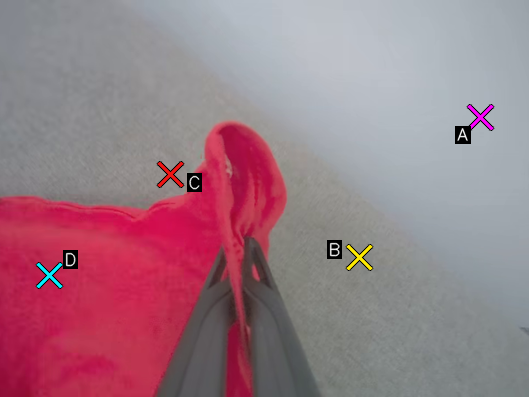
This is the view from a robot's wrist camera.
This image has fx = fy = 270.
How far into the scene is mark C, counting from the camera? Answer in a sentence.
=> The image puts mark C at a depth of 239 millimeters.
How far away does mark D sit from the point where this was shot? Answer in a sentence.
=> Mark D sits 189 millimeters from the camera.
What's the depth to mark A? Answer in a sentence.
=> The z-distance from the camera to mark A is 271 millimeters.
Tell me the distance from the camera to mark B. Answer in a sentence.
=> From where the picture was taken, mark B is about 265 millimeters away.
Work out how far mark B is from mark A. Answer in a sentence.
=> In the real scene, mark B and mark A are separated by 176 millimeters, point to point.
